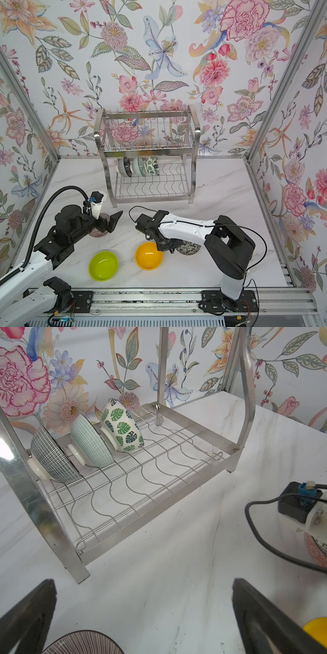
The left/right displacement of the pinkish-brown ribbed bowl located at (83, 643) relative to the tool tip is 6.4 centimeters to the left.
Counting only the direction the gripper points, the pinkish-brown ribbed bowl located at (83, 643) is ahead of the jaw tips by 4.5 centimeters.
